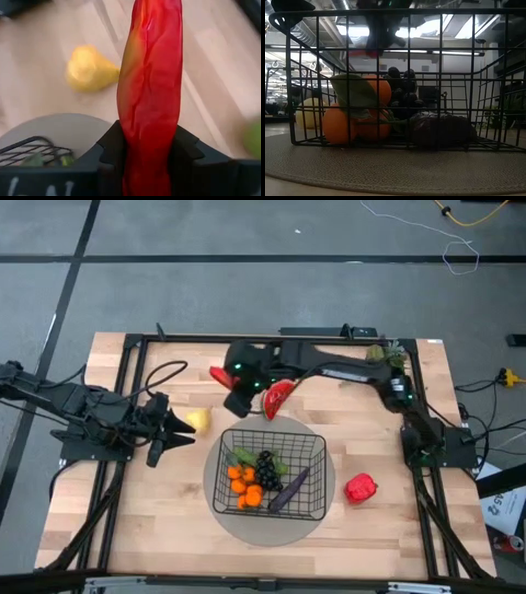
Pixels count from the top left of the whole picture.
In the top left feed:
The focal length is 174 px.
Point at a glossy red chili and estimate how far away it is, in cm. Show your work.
Position in the image: (150, 81)
Opposite edges: (116, 96), (180, 99)
Size in the image = √((180 − 116)² + (99 − 96)²) = 64 px
True size ≈ 2.9 cm
Distance = focal length × true size ÷ size in the image = 174 × 2.9 ÷ 64 = 7.9 cm
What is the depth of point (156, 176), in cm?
7.8
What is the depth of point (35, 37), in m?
0.361
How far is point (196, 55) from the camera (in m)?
0.324
